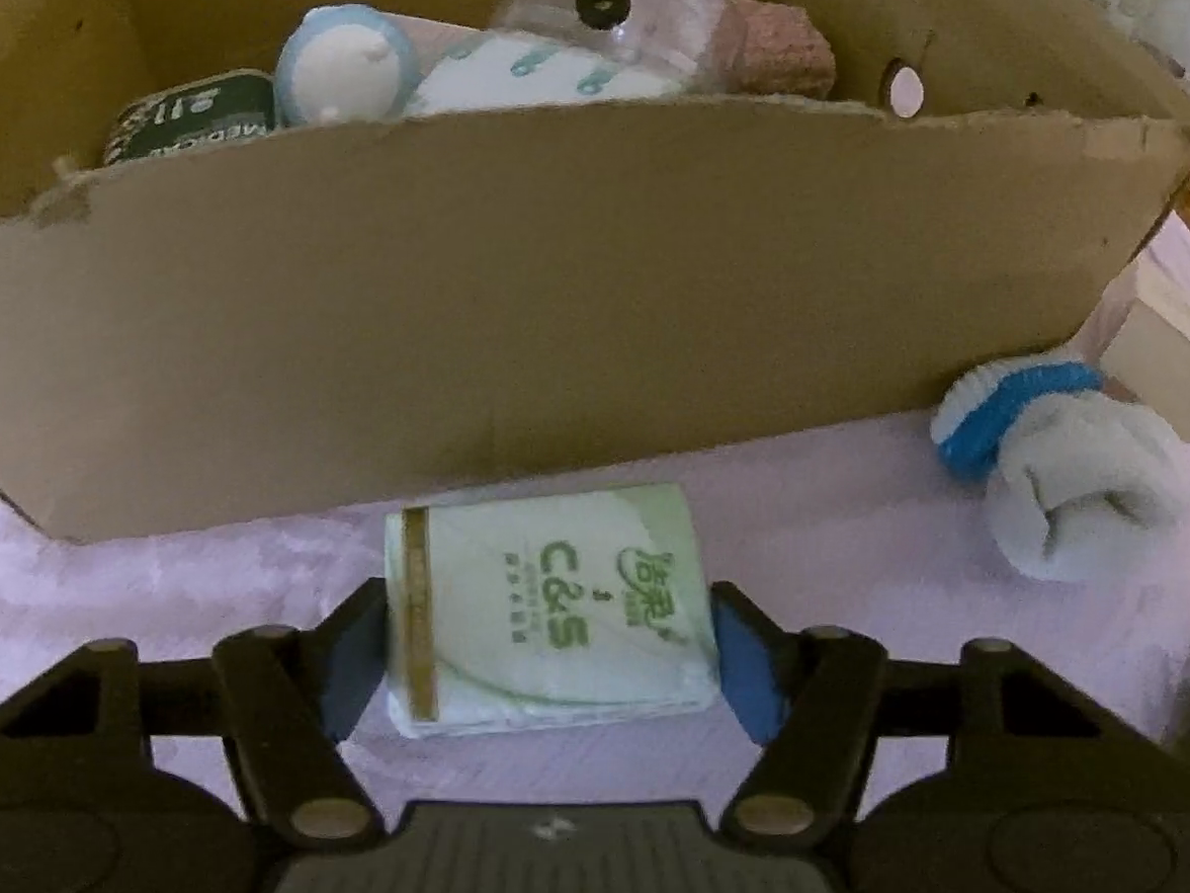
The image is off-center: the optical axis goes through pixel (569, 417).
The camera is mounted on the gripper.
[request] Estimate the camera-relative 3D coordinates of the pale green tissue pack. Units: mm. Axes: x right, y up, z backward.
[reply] (2, -35, -135)
